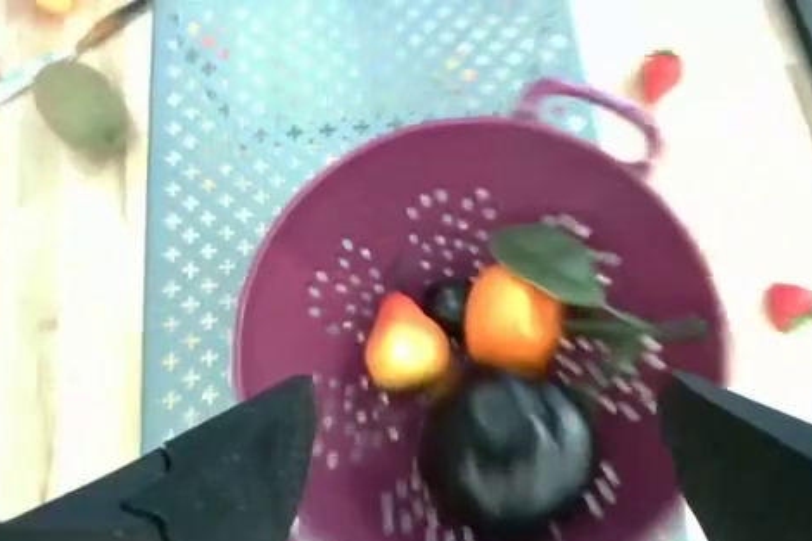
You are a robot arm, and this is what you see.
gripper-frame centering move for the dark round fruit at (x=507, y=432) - right 0.7cm and down 3.8cm
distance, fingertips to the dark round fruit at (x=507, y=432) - 6.3cm
